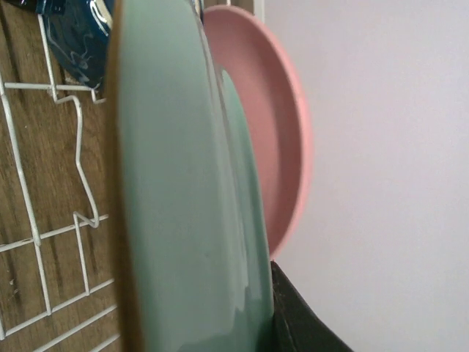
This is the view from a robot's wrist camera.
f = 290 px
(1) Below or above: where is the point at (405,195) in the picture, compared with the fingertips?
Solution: Above.
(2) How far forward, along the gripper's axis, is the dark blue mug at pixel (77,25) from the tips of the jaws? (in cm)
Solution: 11.6 cm.
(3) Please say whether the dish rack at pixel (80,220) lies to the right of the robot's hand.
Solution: No.
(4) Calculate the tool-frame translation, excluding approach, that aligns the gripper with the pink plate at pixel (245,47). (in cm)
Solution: 0.4 cm to the right, 6.9 cm up.
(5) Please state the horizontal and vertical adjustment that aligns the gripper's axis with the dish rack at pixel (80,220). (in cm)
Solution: 14.1 cm to the left, 7.4 cm down.
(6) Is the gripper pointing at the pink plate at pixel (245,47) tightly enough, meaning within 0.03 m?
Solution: No.
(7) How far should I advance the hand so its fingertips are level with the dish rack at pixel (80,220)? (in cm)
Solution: 14.2 cm.
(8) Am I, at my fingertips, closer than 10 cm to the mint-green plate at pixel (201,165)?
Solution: Yes.
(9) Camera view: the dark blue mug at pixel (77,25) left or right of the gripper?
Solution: Left.
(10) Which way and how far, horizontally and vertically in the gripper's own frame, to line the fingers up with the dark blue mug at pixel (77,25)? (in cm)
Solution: 9.5 cm to the left, 8.1 cm up.
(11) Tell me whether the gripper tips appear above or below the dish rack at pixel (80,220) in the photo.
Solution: Below.
